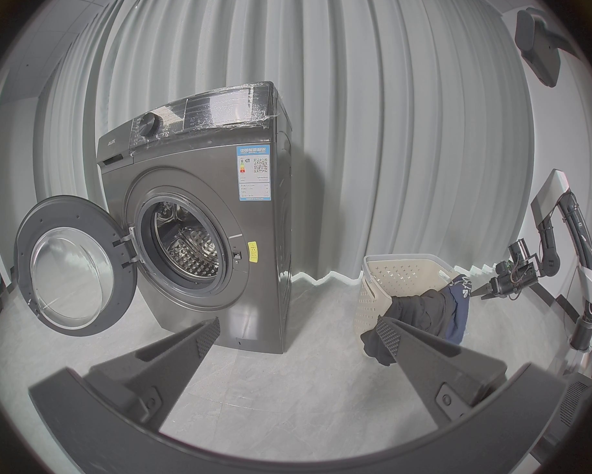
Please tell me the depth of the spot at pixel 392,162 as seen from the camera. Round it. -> Estimated at 0.77 m.
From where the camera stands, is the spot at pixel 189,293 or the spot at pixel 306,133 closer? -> The spot at pixel 189,293 is nearer.
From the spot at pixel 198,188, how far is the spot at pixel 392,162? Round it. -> Roughly 0.90 m.
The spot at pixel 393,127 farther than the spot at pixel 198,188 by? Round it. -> Estimated 0.35 m.
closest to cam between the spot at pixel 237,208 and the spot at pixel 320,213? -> The spot at pixel 237,208, by the look of it.
